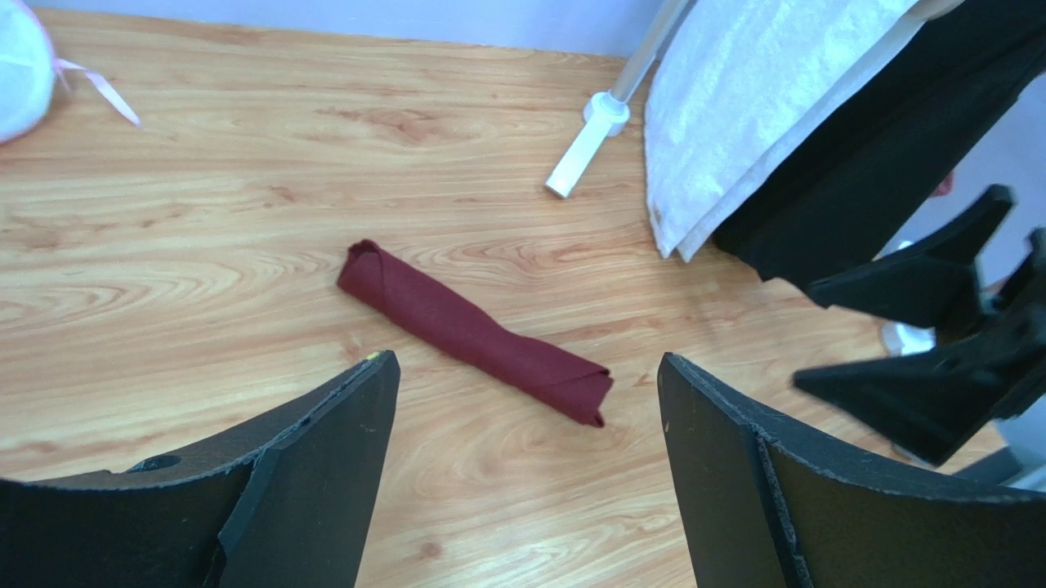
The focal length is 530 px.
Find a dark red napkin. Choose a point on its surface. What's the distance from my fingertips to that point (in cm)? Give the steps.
Where the fingertips would meet: pixel (527, 366), depth ~ 14.9 cm
Dark red napkin: pixel (560, 378), depth ~ 49.1 cm
Ahead = object depth - fingertip depth = 49.1 - 14.9 = 34.2 cm
Right of the fingertips ~ 2.9 cm
Down from the fingertips ~ 5.4 cm
Straight-line distance = sqrt(ahead**2 + right**2 + down**2) = sqrt(34.2**2 + 2.9**2 + 5.4**2) = 34.7 cm
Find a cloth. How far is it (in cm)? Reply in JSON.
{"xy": [764, 66], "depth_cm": 50.9}
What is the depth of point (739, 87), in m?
0.539
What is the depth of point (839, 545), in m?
0.062
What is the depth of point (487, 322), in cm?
50.1
